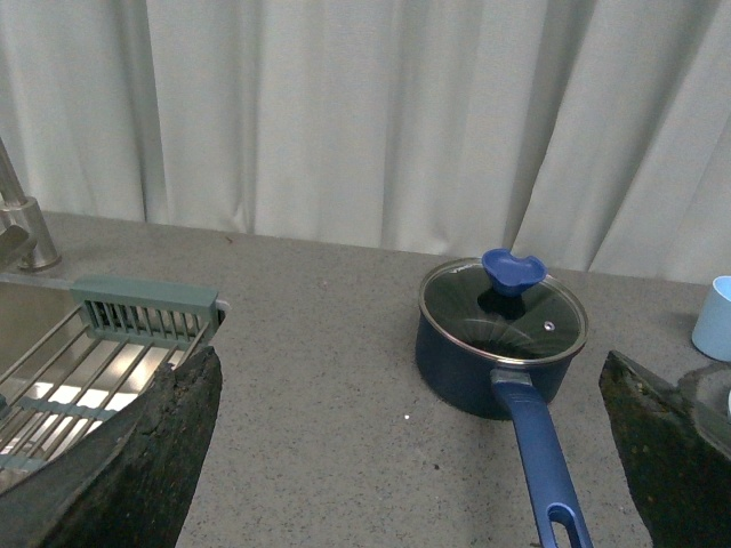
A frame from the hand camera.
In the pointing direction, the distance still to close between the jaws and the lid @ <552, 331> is 27.7 centimetres.
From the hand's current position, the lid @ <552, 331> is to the right.
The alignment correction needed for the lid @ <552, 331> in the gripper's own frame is 17.1 centimetres right and 19.5 centimetres down.
